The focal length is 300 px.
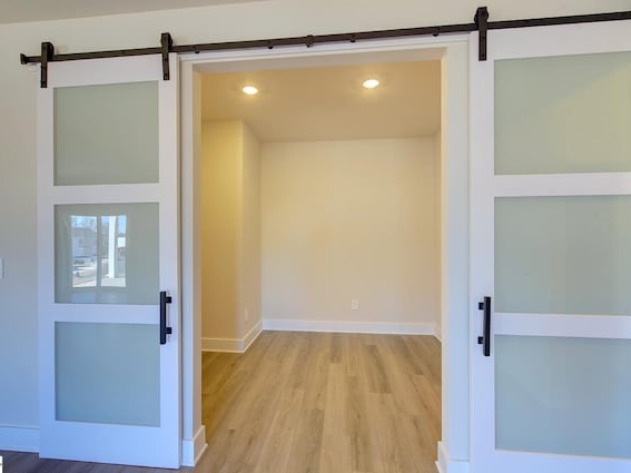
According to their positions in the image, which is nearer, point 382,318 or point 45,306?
point 45,306

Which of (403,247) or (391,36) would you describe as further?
(403,247)

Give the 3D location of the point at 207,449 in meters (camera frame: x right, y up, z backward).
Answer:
(-0.67, -1.32, -1.86)

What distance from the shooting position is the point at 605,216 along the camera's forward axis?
4.98 feet

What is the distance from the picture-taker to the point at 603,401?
1532 mm

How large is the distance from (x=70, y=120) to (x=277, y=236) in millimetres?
2751

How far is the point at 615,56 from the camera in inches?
59.4

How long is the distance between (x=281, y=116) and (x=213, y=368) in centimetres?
272

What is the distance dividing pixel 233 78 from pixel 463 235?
2085 millimetres

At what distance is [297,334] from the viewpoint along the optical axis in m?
4.05

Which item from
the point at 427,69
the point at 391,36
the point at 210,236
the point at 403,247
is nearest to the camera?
the point at 391,36

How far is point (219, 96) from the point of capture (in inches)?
108

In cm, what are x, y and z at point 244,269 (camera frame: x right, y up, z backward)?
(-84, -39, -352)

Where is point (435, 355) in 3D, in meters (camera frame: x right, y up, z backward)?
(1.34, -1.33, -3.41)

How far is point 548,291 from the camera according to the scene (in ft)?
5.09

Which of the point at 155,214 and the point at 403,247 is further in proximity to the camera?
the point at 403,247

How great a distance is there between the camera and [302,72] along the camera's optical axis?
2.33 m

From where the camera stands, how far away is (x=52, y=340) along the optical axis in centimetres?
174

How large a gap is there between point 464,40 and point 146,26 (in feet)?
5.78

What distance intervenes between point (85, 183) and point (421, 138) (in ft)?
12.3

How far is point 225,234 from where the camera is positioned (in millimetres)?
3454

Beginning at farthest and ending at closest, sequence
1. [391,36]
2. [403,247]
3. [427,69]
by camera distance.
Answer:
[403,247], [427,69], [391,36]

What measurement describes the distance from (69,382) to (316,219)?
307 centimetres
